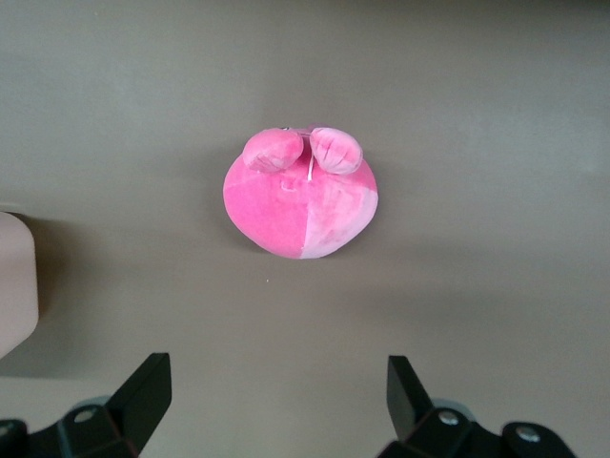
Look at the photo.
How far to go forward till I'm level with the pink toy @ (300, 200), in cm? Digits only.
22.6
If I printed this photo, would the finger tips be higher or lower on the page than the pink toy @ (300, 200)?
lower
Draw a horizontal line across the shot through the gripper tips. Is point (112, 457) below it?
yes
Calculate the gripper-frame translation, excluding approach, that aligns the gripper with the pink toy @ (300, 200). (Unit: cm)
right 0.6 and up 6.5
